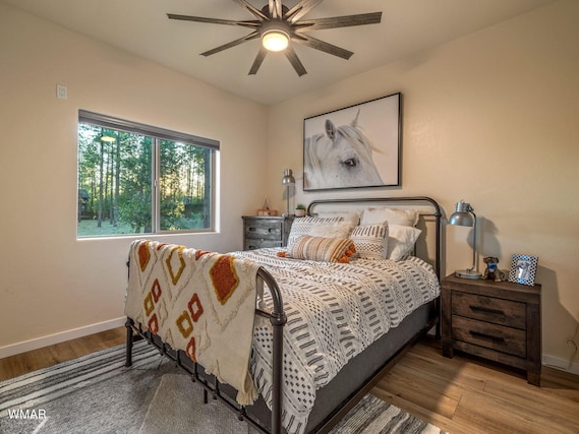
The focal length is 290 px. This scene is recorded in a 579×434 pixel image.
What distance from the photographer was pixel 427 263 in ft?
8.66

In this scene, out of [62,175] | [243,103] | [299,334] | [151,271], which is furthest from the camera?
[243,103]

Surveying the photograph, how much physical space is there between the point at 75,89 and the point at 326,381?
304 centimetres

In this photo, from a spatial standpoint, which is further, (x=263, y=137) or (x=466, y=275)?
(x=263, y=137)

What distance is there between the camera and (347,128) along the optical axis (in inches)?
128

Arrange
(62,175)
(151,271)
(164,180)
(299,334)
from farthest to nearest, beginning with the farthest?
(164,180), (62,175), (151,271), (299,334)

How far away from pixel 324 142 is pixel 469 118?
1509 mm

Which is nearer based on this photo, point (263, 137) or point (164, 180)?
point (164, 180)

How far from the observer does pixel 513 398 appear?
5.73 feet

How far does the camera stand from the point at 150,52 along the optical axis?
2.83m

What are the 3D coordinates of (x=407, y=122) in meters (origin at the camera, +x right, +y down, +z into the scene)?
(1.18, -0.95, 2.87)

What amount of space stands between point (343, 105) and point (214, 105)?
1.59 meters

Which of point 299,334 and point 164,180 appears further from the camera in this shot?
point 164,180

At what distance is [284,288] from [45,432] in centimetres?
141

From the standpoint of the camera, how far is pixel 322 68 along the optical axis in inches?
122

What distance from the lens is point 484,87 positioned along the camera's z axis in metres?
2.43

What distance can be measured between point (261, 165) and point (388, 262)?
2494mm

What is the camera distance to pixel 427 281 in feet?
7.55

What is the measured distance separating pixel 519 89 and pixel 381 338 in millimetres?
2238

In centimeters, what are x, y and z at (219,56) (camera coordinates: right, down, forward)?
(-71, -162, 288)

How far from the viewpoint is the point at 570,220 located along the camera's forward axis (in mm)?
2072

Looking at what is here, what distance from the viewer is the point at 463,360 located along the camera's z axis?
221 centimetres

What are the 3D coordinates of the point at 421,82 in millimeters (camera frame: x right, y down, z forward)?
(1285, -1304, 2776)
